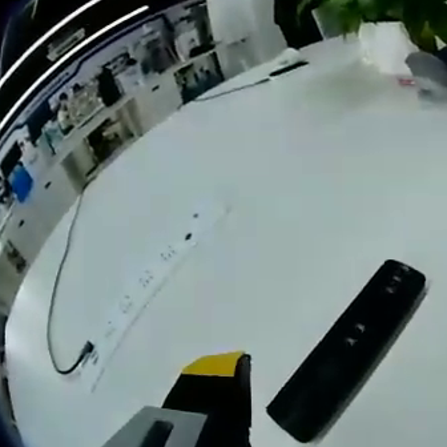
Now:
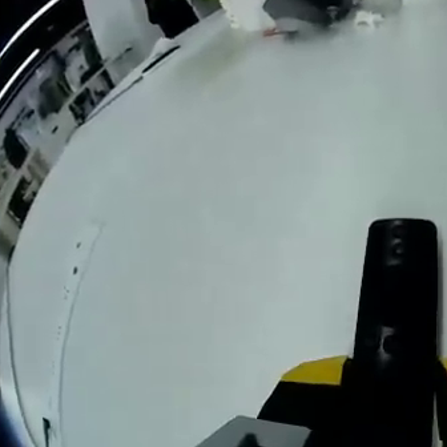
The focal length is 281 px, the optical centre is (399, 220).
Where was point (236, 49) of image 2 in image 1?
[366, 85]
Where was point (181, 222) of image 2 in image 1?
[324, 237]
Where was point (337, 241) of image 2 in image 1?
out of view
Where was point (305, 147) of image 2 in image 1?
[442, 208]
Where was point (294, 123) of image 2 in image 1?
[433, 184]
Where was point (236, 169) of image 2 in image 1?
[381, 208]
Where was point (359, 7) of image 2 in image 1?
out of view
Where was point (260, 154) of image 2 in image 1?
[403, 203]
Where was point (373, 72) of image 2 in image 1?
out of view
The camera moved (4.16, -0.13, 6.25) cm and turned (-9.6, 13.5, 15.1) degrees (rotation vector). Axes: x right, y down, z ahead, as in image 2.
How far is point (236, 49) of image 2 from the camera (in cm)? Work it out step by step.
Match in image 1: (366, 85)
Lens distortion: too large to triangulate
Depth by eye ≈ 35.3 cm
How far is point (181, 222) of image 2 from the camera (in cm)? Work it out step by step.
Match in image 1: (324, 237)
Lens distortion: too large to triangulate
Depth by eye ≈ 16.7 cm
